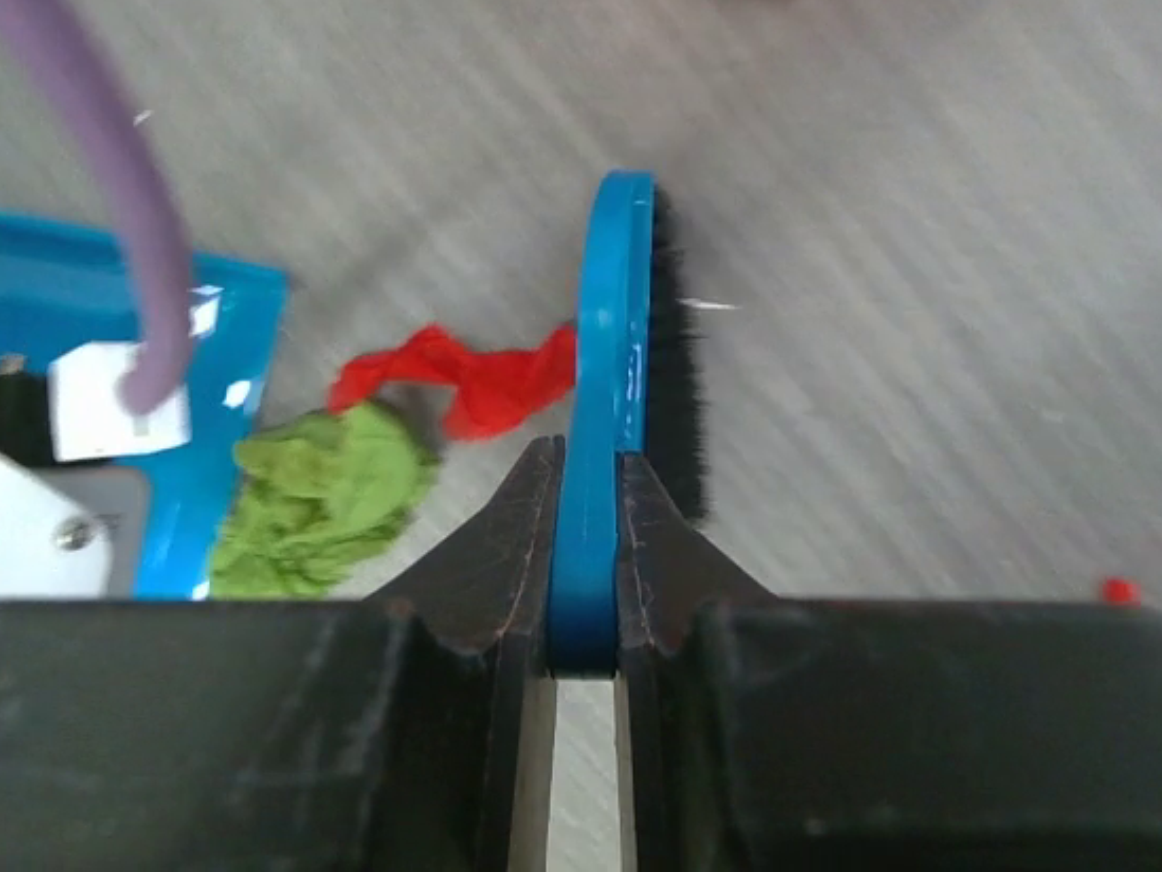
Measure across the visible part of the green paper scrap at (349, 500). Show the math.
Physical size ≈ 4.7 cm
Edge pixels: (238, 500), (418, 500)
Size in pixels = 418 - 238 = 180 px
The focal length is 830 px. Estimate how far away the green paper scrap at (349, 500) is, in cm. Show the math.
Depth = focal length × physical size / size in pixels = 830 × 4.7 / 180 = 21.7 cm
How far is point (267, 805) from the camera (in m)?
0.03
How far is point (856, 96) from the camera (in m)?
0.23
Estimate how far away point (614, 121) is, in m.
0.23
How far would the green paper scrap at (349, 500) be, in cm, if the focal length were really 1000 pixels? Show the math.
Depth = focal length × physical size / size in pixels = 1000 × 4.7 / 180 = 26.1 cm
